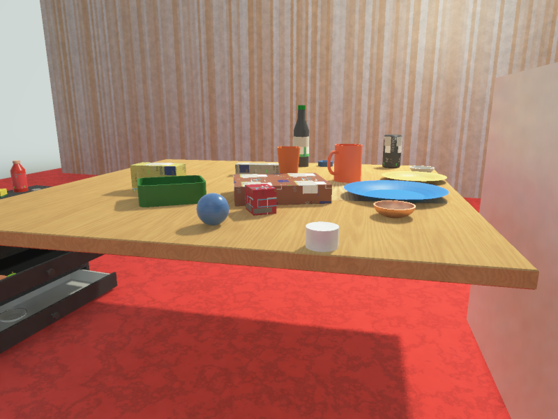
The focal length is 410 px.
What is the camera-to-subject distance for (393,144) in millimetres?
1503

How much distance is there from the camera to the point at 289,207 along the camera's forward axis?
91.7 cm

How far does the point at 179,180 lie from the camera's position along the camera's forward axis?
104.8 centimetres

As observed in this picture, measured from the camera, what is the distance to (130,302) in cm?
186.4

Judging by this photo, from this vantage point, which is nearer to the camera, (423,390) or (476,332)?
(423,390)

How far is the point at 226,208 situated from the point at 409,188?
22.03 inches

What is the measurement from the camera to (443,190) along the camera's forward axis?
3.304ft

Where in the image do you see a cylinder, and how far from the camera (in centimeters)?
[321, 237], 62.6 centimeters

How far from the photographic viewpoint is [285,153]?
3.672ft

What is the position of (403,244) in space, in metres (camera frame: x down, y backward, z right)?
(0.057, -0.669, 0.205)

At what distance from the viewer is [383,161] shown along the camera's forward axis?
1.545m

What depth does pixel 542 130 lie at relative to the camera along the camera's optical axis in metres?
1.048

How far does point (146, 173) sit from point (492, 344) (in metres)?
1.228

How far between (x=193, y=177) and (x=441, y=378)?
40.30 inches

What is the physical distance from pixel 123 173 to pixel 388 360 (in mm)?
1135

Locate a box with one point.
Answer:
[260,199]

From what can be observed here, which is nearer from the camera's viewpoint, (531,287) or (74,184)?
(531,287)

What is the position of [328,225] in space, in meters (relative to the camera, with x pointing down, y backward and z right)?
(0.026, -0.651, 0.080)

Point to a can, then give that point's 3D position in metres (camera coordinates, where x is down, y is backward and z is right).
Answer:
(392, 151), at (-0.216, -1.509, 0.421)

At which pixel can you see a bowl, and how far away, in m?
[394,206], 0.875 m
